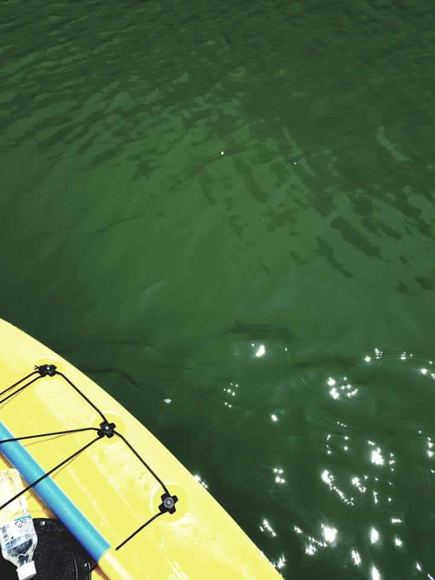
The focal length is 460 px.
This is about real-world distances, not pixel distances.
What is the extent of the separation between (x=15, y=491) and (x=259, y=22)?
28.6ft

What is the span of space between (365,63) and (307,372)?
19.0 feet

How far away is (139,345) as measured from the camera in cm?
377

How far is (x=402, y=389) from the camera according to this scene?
344cm

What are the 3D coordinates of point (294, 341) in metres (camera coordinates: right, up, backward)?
(0.63, -0.42, -3.79)

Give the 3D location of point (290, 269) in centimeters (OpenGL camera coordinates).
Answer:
(69, 19, -437)

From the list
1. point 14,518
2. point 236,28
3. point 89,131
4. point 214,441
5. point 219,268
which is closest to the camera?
point 14,518

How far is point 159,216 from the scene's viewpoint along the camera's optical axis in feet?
16.1

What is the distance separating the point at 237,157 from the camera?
5609 mm

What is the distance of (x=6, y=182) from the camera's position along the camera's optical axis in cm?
529

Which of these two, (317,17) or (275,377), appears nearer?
(275,377)

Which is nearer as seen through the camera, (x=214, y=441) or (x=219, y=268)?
(x=214, y=441)

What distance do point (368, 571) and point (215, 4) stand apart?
9.88 metres

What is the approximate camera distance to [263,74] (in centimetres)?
704

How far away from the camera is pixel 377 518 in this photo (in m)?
2.81

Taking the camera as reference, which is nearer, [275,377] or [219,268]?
[275,377]

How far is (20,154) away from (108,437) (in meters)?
4.33

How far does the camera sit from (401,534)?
2.75 meters

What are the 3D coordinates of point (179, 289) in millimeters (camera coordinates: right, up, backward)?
(-352, 7, -4211)

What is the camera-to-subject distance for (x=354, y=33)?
26.4 ft

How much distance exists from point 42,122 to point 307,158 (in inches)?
141

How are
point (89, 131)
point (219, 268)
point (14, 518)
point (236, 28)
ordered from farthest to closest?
point (236, 28)
point (89, 131)
point (219, 268)
point (14, 518)

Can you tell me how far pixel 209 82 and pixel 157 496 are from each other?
616 centimetres
